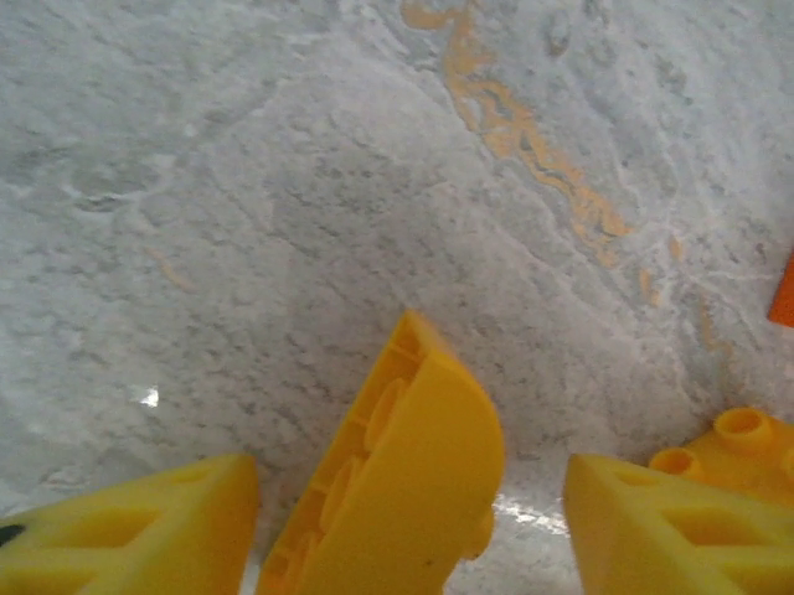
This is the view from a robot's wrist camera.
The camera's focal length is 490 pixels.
What is the fingertip distance to the yellow brick at pixel (410, 459) in centimetres? Reply in plain English.
2.6 centimeters in a straight line.
